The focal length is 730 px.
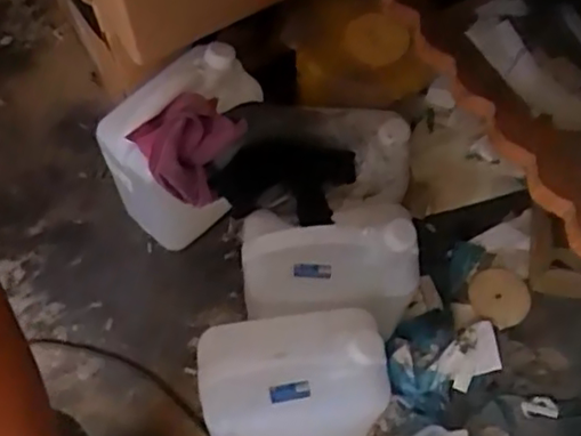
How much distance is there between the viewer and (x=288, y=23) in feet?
4.148

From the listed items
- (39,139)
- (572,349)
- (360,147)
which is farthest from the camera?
(39,139)

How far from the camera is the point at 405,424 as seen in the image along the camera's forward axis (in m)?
1.232

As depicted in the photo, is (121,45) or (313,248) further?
(121,45)

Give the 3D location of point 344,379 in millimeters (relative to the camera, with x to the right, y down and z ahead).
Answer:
(68, 206, 935)

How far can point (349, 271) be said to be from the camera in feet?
3.357

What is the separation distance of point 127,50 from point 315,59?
33.3 cm

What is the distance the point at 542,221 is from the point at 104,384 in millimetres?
843

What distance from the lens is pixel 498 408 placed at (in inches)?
49.57

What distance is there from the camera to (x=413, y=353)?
125.3cm

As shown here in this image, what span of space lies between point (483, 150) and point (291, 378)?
2.320ft

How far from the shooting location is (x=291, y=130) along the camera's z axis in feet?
3.626

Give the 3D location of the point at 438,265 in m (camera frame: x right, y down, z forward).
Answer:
(0.284, 0.091, 1.404)

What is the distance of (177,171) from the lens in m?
1.175

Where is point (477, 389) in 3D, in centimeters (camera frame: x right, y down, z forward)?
(32.3, 29.7, 126.5)

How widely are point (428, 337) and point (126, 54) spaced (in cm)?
72.2

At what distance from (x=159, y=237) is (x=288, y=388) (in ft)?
1.330

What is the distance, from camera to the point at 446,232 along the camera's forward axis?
140.6 centimetres

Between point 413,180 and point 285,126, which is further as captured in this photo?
point 413,180

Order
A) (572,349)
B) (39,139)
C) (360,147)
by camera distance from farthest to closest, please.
(39,139) → (572,349) → (360,147)

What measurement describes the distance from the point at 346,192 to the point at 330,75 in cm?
27.1

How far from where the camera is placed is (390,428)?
123.6 centimetres

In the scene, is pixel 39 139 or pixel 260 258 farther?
pixel 39 139
